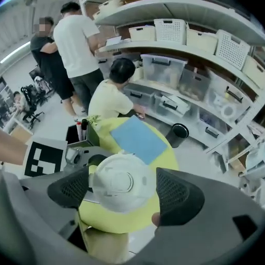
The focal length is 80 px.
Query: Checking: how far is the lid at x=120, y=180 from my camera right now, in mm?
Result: 93 millimetres
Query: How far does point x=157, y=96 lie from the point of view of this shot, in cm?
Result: 88.6 centimetres
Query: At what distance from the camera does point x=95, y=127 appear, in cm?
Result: 33.5 centimetres
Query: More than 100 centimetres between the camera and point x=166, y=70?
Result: No
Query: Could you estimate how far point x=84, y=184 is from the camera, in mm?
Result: 67 millimetres
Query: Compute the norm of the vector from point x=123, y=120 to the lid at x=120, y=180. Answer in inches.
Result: 13.7 inches
